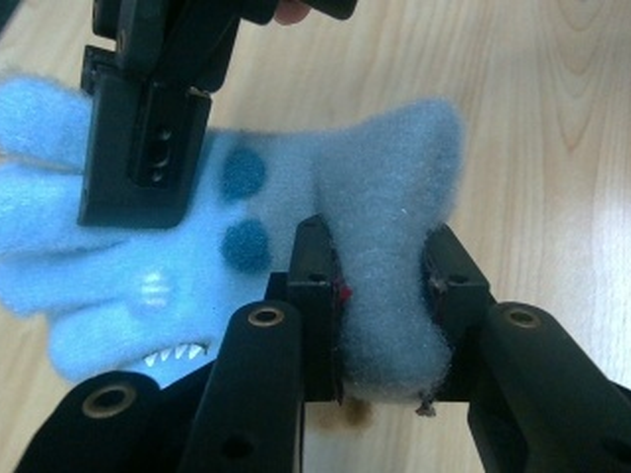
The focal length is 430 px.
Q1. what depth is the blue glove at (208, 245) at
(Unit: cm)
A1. 9.7 centimeters

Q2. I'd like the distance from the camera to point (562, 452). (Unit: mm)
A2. 46 millimeters

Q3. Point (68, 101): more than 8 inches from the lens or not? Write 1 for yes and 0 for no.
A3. 0

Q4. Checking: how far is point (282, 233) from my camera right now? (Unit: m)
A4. 0.094 meters

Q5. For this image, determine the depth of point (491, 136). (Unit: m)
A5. 0.217 meters

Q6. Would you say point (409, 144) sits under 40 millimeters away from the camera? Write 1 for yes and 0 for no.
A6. 0

